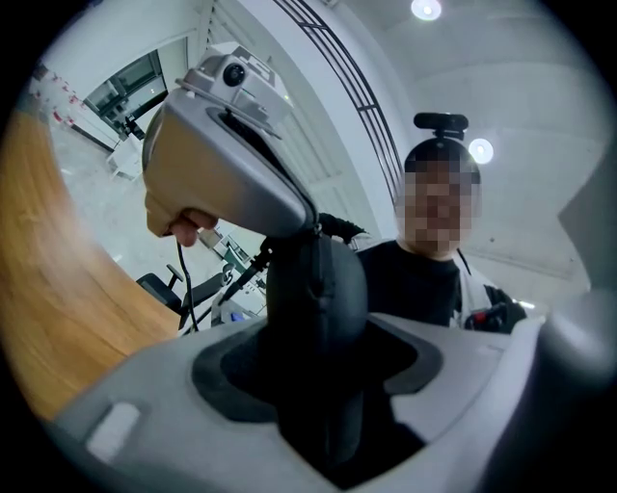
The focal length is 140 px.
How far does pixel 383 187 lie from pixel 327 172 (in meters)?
0.76

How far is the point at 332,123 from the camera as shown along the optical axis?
44.51 inches

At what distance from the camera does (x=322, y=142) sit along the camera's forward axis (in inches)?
58.59

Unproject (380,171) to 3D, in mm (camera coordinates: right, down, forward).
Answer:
(811, -915, 1624)

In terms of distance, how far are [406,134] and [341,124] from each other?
1.43 m

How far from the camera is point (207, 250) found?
3.29 meters

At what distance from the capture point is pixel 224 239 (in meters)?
3.40

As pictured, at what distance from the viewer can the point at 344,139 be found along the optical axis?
1.22m

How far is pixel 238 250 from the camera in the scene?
11.018 ft

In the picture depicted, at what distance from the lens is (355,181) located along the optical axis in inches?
62.90

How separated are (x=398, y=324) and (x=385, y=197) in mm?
2056

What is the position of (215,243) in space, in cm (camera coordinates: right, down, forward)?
(-258.0, -4.5, 334.4)

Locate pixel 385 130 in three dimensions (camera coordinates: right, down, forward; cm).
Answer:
(95.1, -156.5, 157.3)

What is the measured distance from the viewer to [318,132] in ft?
4.67

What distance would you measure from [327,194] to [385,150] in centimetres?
104.6

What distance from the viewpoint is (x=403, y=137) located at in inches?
68.67

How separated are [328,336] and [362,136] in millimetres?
1829
